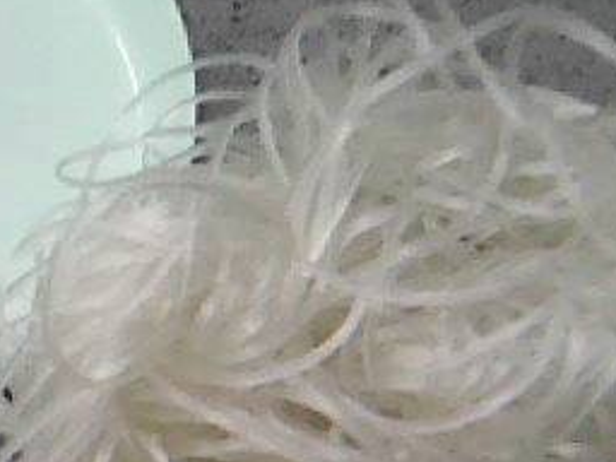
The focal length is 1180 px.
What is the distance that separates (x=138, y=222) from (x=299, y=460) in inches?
1.74

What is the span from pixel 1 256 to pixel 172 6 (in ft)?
0.266

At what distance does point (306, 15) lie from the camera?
0.349m

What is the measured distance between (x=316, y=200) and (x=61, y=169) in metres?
0.131

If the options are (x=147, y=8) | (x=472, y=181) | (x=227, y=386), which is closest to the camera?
(x=227, y=386)

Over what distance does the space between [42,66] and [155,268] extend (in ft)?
0.502

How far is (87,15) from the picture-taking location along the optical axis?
12.73 inches

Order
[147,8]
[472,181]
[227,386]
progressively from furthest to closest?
[147,8]
[472,181]
[227,386]

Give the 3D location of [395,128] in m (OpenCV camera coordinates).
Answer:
(0.014, -0.016, 0.195)

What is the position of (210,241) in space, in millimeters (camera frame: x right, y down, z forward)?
(-15, 2, 179)

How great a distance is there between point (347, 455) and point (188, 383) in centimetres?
2.6

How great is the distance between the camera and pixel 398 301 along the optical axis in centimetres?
18.2

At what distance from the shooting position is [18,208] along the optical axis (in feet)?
0.954

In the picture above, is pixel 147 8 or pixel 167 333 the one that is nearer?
pixel 167 333

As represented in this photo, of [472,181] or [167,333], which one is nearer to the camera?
[167,333]

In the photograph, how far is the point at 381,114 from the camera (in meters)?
0.196

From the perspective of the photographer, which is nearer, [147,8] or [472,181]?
[472,181]

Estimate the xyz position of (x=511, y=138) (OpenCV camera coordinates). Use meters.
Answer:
(0.031, -0.014, 0.195)

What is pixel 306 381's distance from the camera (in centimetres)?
17.6

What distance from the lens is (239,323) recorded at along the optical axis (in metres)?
0.175

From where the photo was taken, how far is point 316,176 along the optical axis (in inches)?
7.32

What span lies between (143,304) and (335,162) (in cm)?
3.8

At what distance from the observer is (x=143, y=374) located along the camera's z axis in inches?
6.70
